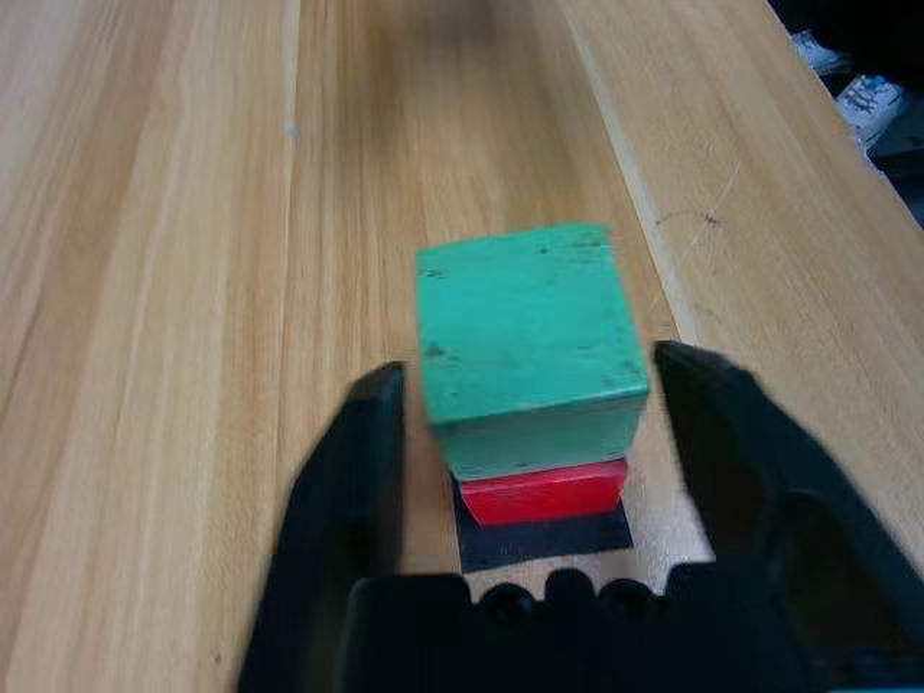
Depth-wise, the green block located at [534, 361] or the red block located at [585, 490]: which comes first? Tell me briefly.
The closer one is the green block.
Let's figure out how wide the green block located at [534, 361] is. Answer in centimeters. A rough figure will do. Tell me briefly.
I'd say 4 cm.
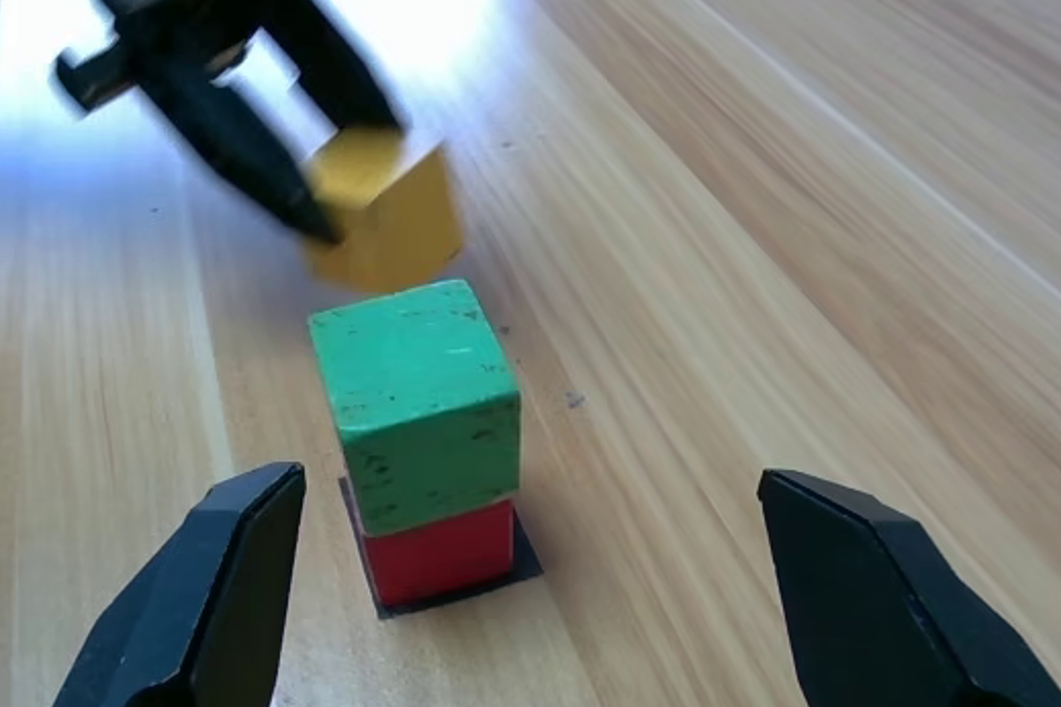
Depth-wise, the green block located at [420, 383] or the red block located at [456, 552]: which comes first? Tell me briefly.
The closer one is the green block.
